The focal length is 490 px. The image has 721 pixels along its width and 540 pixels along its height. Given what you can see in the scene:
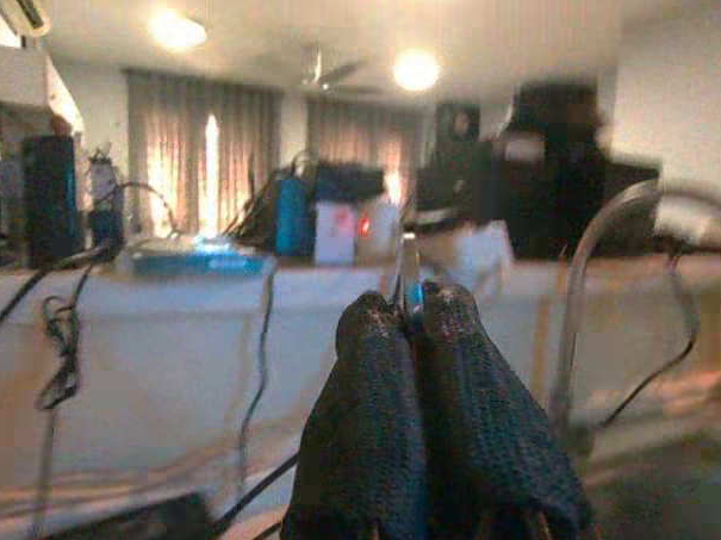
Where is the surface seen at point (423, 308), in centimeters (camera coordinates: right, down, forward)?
(1.1, 0.7, 8.7)

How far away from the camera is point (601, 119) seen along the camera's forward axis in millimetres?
806

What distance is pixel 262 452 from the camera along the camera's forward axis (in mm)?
456

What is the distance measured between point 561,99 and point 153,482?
795mm

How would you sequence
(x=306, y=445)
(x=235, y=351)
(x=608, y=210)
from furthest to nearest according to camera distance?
(x=608, y=210), (x=235, y=351), (x=306, y=445)

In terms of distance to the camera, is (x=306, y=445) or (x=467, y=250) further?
(x=467, y=250)

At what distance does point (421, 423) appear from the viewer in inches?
2.55

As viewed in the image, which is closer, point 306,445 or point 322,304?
point 306,445

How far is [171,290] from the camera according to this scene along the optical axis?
0.403m

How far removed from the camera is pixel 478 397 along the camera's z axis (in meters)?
0.063

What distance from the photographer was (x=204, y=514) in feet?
1.403

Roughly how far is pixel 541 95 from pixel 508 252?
16.73 inches

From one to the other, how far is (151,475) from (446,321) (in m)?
0.430

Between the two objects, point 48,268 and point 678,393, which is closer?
point 48,268

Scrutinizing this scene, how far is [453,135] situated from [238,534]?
66.4 cm

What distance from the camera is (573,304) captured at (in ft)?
1.815

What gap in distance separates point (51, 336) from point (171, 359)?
0.297 feet

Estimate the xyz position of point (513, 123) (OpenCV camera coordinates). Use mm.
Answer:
(257, -246, 817)

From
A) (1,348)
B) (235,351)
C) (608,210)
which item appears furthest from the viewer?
(608,210)

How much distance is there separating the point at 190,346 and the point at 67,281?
10.8 cm

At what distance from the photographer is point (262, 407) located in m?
0.452

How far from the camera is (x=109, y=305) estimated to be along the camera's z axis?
38.4cm

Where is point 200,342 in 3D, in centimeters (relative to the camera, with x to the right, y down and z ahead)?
(-13.9, 6.4, 42.1)
